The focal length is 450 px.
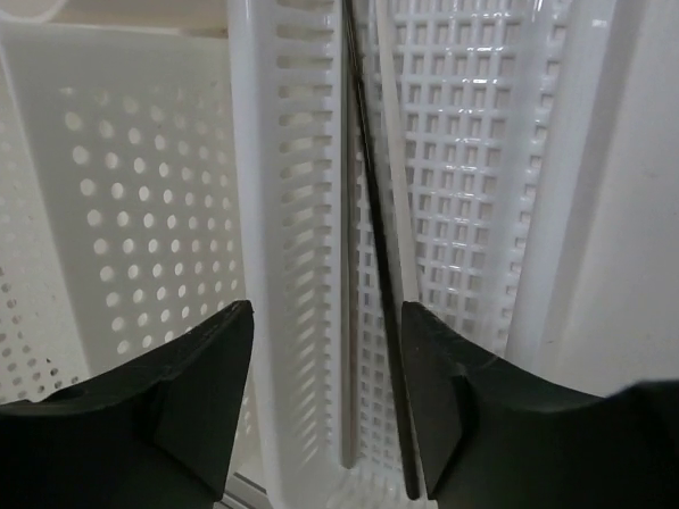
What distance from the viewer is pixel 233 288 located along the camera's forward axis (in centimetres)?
19.5

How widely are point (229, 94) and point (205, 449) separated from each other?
5.06 inches

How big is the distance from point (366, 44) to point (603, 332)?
0.430 ft

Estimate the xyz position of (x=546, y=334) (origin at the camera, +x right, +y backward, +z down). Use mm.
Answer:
(77, -163, 30)

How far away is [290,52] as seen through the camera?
0.503ft

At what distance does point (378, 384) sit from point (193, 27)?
0.165m

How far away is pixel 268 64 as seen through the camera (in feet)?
0.485

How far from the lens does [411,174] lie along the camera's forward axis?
0.166m

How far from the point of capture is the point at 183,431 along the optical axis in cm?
8.7

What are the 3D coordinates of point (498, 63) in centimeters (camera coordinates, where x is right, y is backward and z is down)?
(5.0, -14.0, -6.0)

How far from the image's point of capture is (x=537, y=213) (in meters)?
0.150

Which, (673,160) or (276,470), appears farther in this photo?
(276,470)

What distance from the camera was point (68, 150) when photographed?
0.411 ft

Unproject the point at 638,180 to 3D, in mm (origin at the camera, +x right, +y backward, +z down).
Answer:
(91, -134, -23)

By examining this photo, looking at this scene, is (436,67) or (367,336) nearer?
(436,67)

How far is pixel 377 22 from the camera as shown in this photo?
15.2 centimetres

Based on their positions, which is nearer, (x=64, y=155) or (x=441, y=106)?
(x=64, y=155)

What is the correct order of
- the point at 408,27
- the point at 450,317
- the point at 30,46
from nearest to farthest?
the point at 30,46, the point at 408,27, the point at 450,317

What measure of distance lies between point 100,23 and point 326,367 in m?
0.162

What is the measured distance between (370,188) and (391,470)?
0.481 feet

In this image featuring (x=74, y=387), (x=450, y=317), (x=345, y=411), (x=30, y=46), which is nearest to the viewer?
(x=74, y=387)

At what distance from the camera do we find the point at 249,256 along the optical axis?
170 millimetres

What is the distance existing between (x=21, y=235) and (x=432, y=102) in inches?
13.65
